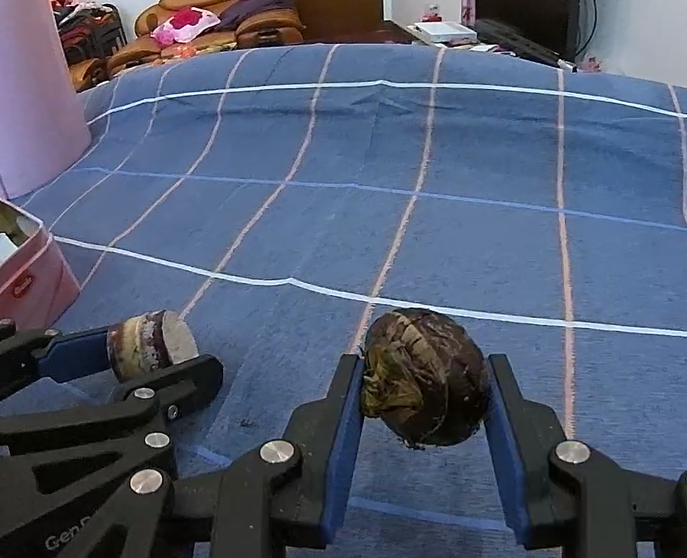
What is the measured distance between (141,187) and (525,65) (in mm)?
303

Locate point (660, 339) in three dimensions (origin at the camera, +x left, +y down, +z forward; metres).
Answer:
(-0.138, 0.030, 0.158)

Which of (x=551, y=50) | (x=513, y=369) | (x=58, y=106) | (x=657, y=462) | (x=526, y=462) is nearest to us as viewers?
(x=526, y=462)

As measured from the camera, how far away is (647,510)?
5.5 centimetres

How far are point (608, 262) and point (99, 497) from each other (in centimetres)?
23.3

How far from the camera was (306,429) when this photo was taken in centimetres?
8.9

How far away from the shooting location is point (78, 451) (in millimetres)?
91

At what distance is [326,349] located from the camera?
186 millimetres

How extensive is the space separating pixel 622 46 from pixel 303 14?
133.40 inches

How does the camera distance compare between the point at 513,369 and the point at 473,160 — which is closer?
the point at 513,369

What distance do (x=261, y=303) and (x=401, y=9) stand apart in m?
4.04

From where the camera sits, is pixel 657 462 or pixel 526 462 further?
pixel 657 462

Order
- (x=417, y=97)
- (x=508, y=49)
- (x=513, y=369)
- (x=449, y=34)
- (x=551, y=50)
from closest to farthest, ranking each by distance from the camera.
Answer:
1. (x=513, y=369)
2. (x=417, y=97)
3. (x=551, y=50)
4. (x=508, y=49)
5. (x=449, y=34)

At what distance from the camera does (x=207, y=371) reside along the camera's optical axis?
0.547ft

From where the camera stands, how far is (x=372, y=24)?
3.84 metres

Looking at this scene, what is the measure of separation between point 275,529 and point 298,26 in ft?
11.14

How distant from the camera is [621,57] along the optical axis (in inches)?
43.03

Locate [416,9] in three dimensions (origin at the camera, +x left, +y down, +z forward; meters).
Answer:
(-0.506, -2.141, 3.020)

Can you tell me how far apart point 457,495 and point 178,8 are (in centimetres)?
392.9

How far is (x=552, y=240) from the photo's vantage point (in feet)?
0.71

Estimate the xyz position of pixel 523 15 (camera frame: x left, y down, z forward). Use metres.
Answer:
(-0.662, -1.026, 1.387)

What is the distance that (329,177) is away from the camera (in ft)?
0.94

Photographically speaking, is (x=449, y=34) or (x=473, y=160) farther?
(x=449, y=34)
